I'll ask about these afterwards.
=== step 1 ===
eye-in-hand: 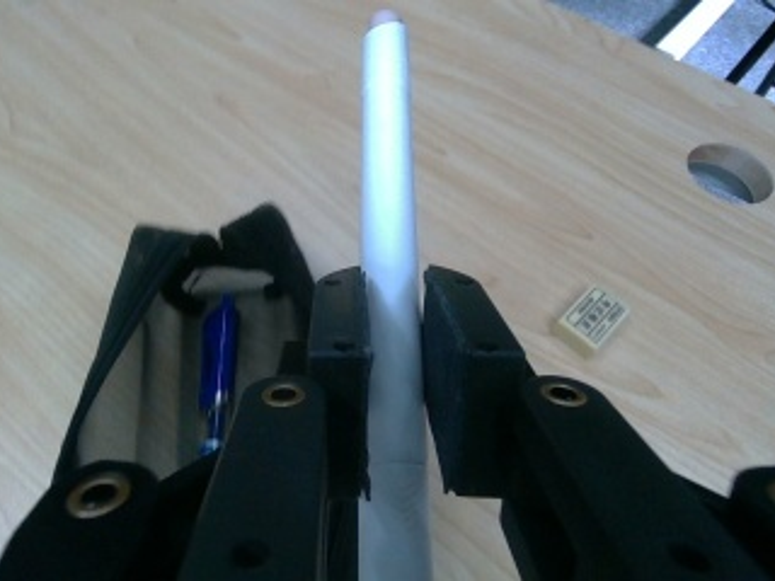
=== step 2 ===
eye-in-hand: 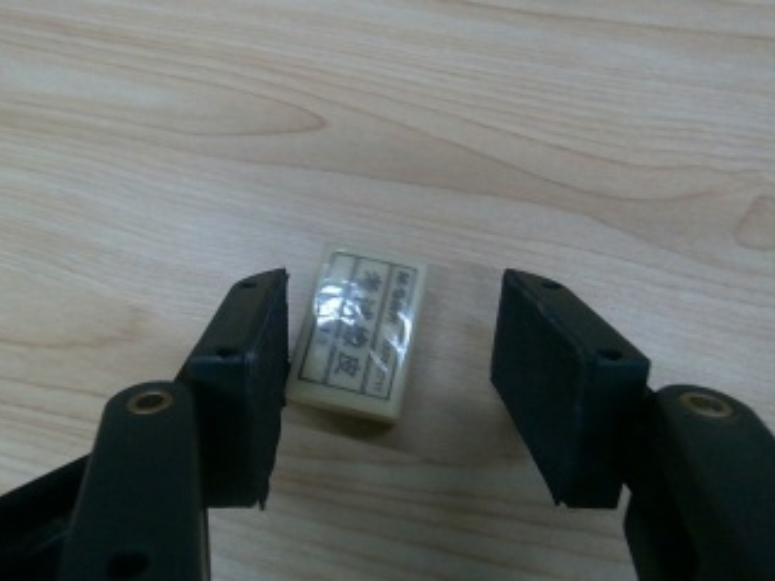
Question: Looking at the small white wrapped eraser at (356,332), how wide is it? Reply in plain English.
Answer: Close to 0.8 inches.

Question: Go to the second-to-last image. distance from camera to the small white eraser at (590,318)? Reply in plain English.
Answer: It's roughly 10.0 inches from the lens.

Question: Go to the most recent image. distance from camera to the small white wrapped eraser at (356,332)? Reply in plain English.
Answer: Maybe 4.0 inches.

